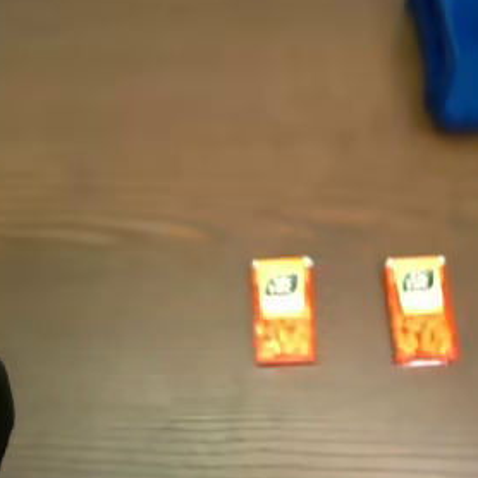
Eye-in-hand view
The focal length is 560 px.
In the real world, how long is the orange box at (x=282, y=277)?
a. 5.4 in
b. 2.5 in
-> b
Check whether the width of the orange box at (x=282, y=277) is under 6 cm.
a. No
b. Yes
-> b
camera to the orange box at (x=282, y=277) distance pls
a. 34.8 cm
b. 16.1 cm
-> a
